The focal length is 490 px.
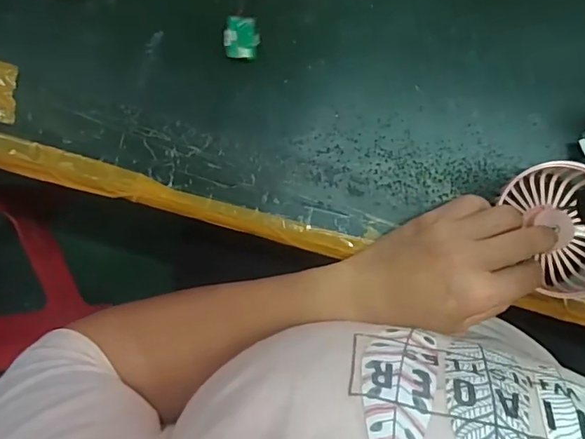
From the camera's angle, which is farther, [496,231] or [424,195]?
[424,195]

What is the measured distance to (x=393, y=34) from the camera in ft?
1.178

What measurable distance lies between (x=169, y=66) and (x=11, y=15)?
137 millimetres

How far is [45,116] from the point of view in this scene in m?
0.370

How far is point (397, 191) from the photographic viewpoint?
1.177 ft

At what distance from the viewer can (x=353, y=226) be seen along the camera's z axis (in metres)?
0.359

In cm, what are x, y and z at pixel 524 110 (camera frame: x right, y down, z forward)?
(17.4, -8.2, 35.5)

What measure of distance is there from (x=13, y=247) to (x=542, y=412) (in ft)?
3.180

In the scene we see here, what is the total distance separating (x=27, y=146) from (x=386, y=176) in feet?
0.883

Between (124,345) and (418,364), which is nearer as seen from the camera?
(418,364)

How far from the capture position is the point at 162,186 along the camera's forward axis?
362 mm

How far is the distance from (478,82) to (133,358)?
0.308 m

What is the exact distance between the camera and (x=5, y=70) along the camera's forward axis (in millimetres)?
369

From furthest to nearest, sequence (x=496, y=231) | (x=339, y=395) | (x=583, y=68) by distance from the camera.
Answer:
(x=583, y=68) > (x=496, y=231) > (x=339, y=395)

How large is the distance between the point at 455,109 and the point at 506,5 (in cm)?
9.1

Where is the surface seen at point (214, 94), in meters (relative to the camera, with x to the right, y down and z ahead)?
(-0.059, -0.096, 0.362)

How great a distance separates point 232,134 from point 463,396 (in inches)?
9.00

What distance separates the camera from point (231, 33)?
1.147ft

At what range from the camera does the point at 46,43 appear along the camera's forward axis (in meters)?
0.372

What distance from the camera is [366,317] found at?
1.062 feet

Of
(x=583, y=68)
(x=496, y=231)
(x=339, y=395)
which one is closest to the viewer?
(x=339, y=395)

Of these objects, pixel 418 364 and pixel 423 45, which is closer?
pixel 418 364

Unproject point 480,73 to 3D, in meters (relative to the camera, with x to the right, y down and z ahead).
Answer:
(0.143, -0.111, 0.356)
